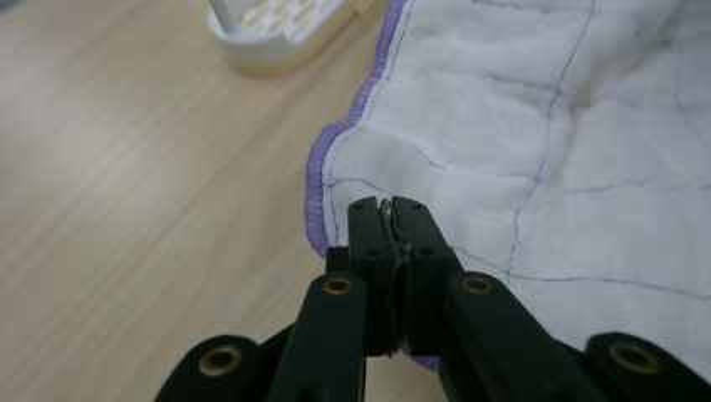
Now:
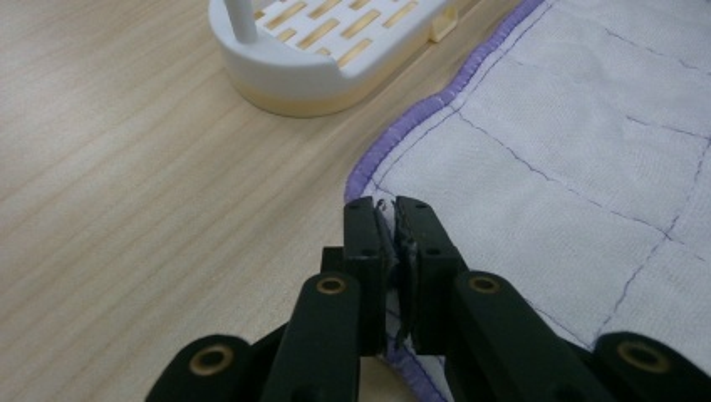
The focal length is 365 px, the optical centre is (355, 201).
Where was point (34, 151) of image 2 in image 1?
[120, 122]
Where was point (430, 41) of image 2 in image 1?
[355, 14]
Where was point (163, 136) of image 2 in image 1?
[191, 102]
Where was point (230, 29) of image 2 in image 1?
[220, 28]
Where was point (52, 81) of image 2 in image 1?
[125, 84]
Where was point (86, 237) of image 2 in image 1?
[154, 159]
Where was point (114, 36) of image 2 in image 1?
[156, 52]
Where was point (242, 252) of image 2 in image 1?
[240, 153]
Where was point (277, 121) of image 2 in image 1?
[258, 81]
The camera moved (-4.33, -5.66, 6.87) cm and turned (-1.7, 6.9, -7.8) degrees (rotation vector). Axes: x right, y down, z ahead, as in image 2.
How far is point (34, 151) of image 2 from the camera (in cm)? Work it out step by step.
Same point in image 1: (120, 122)
Lens distortion: small
With the camera's turn undone = (120, 122) rotated by (1.7, -6.9, 7.8) degrees = (65, 65)
Shift in y = 65 - 151 = -86 px
Pixels from centre = 65 - 201 = -136 px
Depth = (focal length × move down - pixels from centre × move ahead) / shift = (365 × (-5.66) - (-136) × 6.87) / (-86) = (-2065.9 - (-934.32)) / (-86) = -1131.58 / (-86) = 13.2 cm
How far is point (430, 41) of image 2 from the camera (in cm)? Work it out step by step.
Same point in image 1: (355, 14)
Lens distortion: small
With the camera's turn undone = (355, 14) rotated by (1.7, -6.9, 7.8) degrees = (337, -2)
Shift in x = 337 - 430 = -93 px
Pixels from centre = 337 - 355 = -18 px
Depth = (focal length × move right - pixels from centre × move ahead) / shift = (365 × (-4.33) - (-18) × 6.87) / (-93) = (-1580.45 - (-123.66)) / (-93) = -1456.79 / (-93) = 15.7 cm
